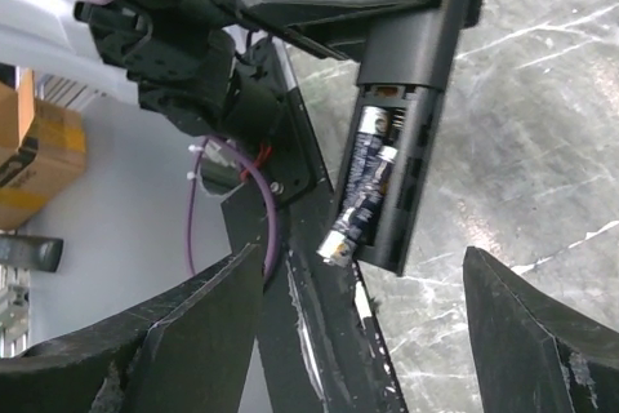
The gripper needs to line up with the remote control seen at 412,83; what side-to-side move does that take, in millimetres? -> right: 15
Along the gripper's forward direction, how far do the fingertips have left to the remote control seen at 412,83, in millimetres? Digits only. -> 51
